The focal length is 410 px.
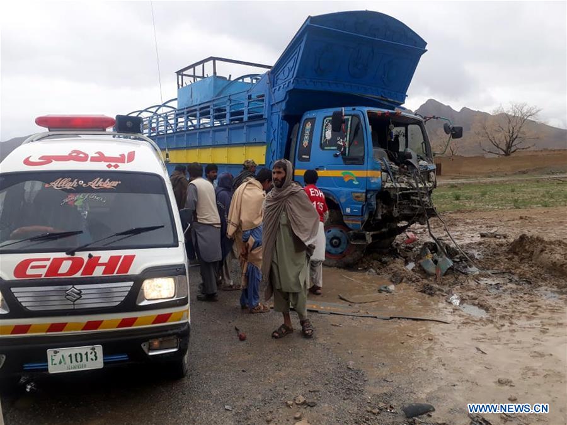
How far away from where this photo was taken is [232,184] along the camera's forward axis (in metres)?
5.83

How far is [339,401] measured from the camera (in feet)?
10.0

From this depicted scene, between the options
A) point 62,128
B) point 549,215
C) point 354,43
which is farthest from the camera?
point 549,215

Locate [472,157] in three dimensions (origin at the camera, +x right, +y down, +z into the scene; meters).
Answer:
(16.18, -4.68, 35.41)

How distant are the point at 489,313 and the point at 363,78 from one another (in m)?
4.56

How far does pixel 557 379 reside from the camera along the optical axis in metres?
3.27

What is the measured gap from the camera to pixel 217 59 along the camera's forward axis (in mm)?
10883

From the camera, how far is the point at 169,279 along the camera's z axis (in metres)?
2.86

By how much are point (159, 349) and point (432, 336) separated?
9.05ft

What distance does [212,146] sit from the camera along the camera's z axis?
9.13 meters

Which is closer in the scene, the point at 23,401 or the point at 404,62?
the point at 23,401

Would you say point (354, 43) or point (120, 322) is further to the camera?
point (354, 43)

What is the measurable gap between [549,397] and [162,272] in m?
2.94

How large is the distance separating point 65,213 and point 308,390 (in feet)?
7.45

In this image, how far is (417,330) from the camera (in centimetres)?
439

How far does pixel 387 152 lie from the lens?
6859 millimetres

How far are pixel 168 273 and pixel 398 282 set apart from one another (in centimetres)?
407

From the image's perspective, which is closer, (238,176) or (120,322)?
(120,322)

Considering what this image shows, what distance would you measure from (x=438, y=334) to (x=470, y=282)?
6.30ft

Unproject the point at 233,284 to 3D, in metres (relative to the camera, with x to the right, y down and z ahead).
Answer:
(-0.72, 1.05, 5.98)

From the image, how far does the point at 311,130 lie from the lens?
6.86 metres

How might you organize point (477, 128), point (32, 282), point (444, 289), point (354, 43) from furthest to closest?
point (477, 128)
point (354, 43)
point (444, 289)
point (32, 282)

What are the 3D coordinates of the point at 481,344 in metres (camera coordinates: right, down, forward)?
(1.90, 1.27, 3.99)
